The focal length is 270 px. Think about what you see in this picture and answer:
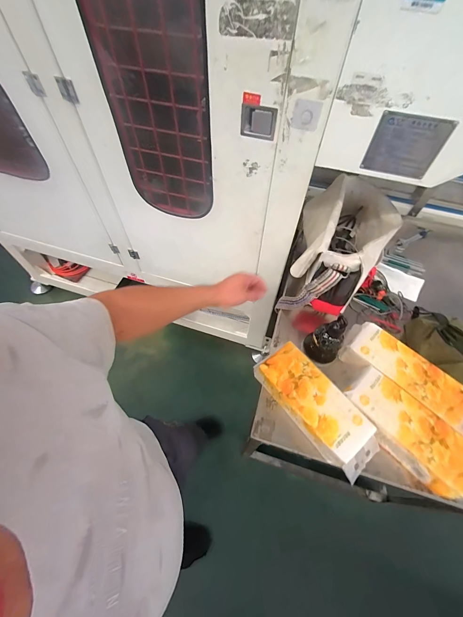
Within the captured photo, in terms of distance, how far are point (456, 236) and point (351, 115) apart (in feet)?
3.414

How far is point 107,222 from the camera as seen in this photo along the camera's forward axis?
1.144 meters

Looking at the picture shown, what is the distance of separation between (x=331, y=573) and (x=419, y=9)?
6.717 feet

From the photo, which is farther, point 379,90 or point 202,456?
point 202,456

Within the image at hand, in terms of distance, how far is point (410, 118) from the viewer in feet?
1.770

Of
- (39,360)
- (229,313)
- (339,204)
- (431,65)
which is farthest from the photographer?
(229,313)

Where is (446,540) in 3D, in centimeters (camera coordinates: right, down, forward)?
(125.7, 135.8, 156.1)

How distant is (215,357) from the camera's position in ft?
5.912

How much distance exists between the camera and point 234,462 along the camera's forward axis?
1.751m

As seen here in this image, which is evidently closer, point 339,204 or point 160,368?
point 339,204

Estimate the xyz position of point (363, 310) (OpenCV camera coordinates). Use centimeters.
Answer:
(47.7, 0.6, 96.7)

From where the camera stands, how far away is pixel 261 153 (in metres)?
0.686

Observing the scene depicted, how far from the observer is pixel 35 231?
1.386 m

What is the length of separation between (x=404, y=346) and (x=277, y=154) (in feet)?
2.152

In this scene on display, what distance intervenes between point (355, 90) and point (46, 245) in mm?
1576

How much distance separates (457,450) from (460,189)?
45.72 inches

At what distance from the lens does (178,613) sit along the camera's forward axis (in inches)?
52.49

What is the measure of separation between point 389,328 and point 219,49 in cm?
91.2

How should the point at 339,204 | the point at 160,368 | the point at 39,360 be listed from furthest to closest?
the point at 160,368 → the point at 339,204 → the point at 39,360

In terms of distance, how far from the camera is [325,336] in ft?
2.425

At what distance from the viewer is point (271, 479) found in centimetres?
167.0

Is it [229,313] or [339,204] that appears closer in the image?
[339,204]

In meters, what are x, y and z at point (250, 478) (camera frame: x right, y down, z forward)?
(0.119, 1.089, 1.703)
